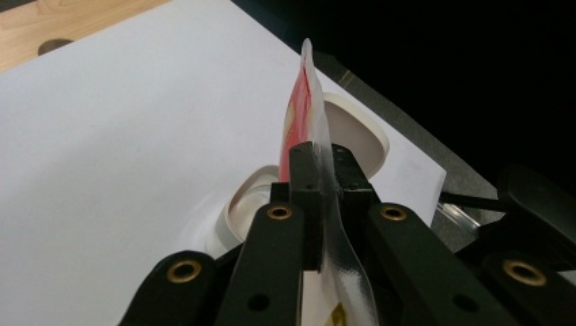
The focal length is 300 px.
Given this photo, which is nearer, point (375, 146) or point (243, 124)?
point (375, 146)

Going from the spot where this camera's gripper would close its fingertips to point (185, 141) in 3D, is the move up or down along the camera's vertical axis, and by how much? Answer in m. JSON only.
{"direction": "up", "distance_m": 0.026}

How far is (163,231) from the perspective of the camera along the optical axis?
0.286 m

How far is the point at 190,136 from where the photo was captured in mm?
344

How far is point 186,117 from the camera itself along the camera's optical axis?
35.4 centimetres

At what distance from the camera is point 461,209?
1.392 meters

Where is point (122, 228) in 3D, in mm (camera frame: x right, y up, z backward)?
(-155, -61, -274)

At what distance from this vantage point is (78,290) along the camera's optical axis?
0.241 metres

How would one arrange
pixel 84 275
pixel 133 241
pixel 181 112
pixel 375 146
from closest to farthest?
1. pixel 375 146
2. pixel 84 275
3. pixel 133 241
4. pixel 181 112

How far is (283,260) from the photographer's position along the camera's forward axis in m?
0.061

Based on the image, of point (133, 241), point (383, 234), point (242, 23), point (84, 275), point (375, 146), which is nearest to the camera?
point (383, 234)

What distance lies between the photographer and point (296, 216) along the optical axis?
0.248 feet

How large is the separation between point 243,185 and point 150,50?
0.859 feet

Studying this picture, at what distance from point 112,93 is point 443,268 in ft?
1.224

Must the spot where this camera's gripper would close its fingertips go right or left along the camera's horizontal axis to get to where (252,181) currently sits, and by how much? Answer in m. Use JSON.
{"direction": "left", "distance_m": 0.039}

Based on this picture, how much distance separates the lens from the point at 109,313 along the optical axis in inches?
9.53

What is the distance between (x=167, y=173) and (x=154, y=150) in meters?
0.031

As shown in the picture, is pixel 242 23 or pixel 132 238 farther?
pixel 242 23

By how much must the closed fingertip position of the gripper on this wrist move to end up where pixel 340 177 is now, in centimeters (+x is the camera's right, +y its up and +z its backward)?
(0.6, -0.2, 2.0)

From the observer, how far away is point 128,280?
257 mm

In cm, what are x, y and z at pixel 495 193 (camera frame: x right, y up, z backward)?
(102.8, -15.1, -145.2)

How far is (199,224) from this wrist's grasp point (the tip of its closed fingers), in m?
0.224

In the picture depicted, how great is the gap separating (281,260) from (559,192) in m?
0.503

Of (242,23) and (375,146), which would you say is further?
(242,23)

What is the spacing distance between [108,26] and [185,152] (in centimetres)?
22.4

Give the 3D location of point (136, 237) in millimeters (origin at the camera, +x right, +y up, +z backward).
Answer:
(-142, -69, -275)

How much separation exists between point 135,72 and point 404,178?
39.0 centimetres
